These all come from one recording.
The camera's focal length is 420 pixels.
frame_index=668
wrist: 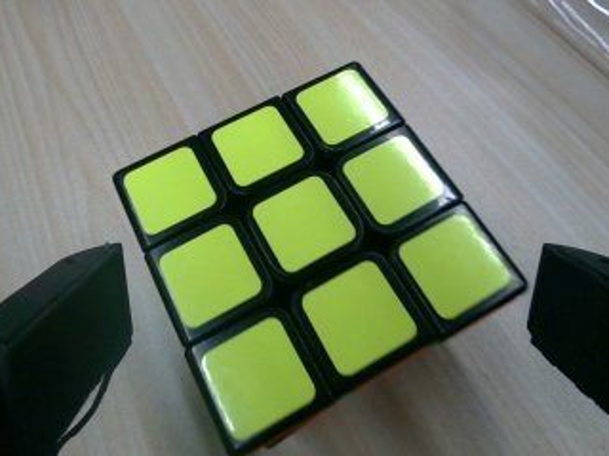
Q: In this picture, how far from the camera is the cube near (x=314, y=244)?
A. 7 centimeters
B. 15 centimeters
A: A.
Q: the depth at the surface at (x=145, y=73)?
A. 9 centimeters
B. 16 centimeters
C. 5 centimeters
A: B.
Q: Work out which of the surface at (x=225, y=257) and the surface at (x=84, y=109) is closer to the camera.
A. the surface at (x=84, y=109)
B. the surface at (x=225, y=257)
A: B.
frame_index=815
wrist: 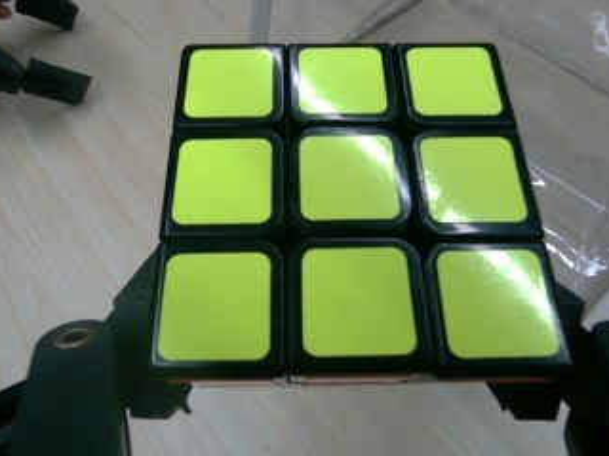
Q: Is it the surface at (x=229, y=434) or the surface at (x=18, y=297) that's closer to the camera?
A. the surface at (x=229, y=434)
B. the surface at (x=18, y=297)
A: A.
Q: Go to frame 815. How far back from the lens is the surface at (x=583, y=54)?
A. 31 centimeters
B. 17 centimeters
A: A.
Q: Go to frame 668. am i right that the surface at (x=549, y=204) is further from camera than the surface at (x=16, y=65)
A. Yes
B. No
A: B.
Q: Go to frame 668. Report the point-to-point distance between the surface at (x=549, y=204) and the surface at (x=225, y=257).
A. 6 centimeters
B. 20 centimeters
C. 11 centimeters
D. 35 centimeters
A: C.
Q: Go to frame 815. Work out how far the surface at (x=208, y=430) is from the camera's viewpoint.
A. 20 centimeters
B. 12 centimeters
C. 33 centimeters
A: A.
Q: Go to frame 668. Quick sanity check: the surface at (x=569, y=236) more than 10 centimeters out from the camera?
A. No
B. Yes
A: B.
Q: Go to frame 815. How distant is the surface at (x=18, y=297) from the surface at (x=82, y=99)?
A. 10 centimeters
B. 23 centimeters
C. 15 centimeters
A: C.
